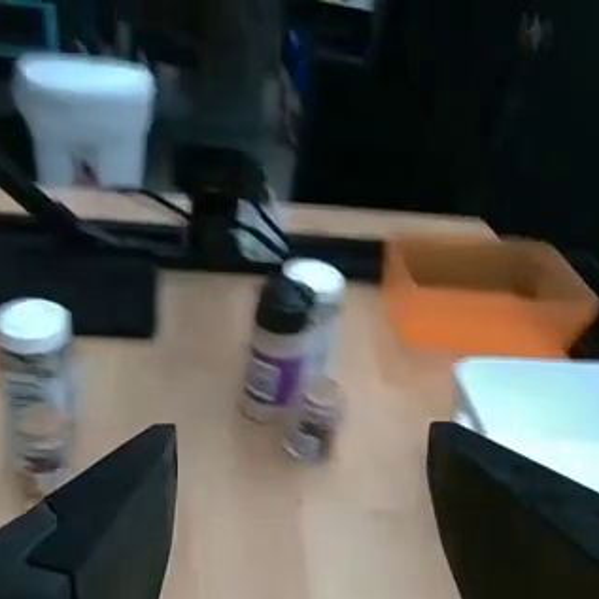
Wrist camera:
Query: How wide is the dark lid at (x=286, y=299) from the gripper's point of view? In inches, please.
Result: Best guess: 1.5 inches.
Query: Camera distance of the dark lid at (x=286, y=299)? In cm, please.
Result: The dark lid at (x=286, y=299) sits about 44.0 centimetres away.
